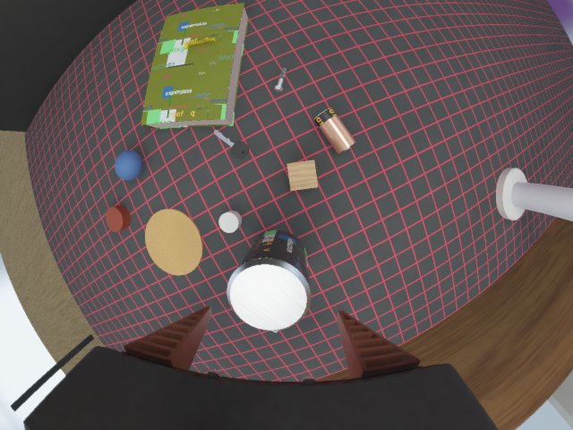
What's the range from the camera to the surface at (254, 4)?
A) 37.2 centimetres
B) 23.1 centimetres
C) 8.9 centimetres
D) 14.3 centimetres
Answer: B
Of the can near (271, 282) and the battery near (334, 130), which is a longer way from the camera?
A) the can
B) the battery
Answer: B
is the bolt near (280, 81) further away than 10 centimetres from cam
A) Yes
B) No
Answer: A
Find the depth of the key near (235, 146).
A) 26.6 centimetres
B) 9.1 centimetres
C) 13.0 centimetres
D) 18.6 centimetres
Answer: A
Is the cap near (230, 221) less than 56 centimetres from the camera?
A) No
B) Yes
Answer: B
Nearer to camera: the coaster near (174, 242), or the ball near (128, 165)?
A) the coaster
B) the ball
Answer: B
